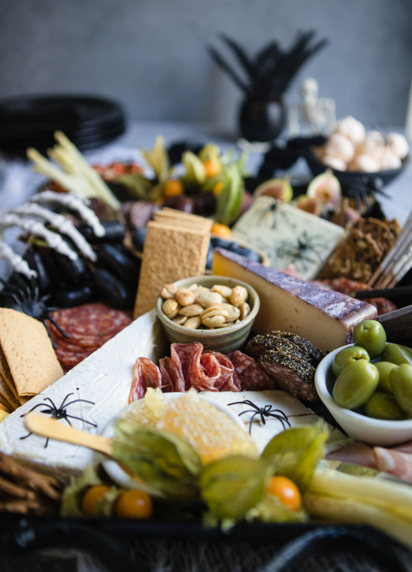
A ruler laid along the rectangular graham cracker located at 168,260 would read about 8.6 cm.
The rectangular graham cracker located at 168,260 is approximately 5.1 cm in width.
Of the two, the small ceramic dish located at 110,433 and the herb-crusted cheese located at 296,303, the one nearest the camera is the small ceramic dish.
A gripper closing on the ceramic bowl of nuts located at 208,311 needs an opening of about 7.3 cm.
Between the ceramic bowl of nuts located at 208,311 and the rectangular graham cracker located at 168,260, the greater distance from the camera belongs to the rectangular graham cracker.
